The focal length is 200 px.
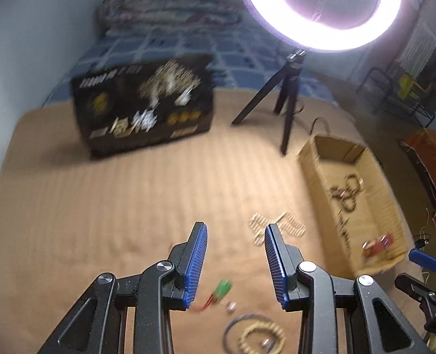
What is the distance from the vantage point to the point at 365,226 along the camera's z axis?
29.8cm

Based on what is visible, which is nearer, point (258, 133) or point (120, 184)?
point (120, 184)

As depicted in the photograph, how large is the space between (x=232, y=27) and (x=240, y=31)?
0.13 meters

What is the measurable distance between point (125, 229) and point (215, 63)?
586mm

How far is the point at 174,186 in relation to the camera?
30.7 centimetres

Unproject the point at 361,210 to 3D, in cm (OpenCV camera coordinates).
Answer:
(28.3, 6.7, 32.0)

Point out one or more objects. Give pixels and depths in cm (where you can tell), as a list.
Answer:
- pale bead string [293, 226]
- black printed gift box [143, 107]: 28.6 cm
- red cord [209, 301]
- black tripod [292, 93]: 31.5 cm
- cream bead bracelet [262, 338]

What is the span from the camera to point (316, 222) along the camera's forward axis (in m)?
0.30

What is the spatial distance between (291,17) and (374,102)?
6.510 feet

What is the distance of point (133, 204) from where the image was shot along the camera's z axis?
0.911 feet

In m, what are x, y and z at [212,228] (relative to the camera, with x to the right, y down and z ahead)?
(-0.009, 0.073, 0.276)

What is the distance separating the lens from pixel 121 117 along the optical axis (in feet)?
0.91

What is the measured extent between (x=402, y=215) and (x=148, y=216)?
0.58m

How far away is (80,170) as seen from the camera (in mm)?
292

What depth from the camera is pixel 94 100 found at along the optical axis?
24.3cm

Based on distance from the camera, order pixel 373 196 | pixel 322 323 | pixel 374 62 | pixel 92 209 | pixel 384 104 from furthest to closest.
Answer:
pixel 384 104, pixel 374 62, pixel 373 196, pixel 92 209, pixel 322 323

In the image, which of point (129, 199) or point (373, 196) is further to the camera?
point (373, 196)

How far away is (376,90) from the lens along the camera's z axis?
5.373ft
